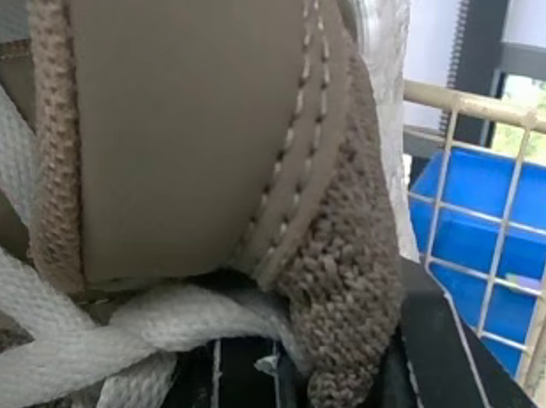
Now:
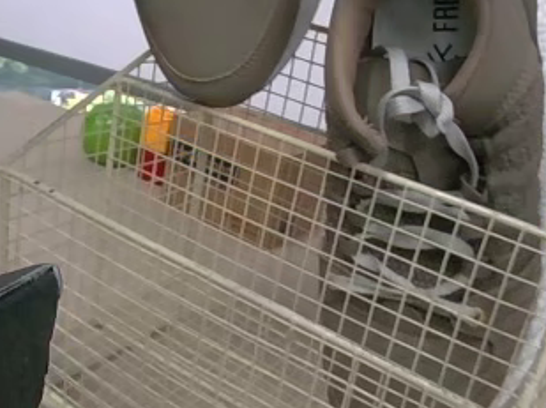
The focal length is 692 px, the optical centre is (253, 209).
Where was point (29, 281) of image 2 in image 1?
on the gripper
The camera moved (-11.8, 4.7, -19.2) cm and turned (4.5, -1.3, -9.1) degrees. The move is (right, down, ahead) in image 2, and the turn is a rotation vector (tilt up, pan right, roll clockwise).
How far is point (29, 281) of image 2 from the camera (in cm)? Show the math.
Same point in image 1: it moves with the camera, so can't triangulate
Estimated depth ≈ 9.0 cm
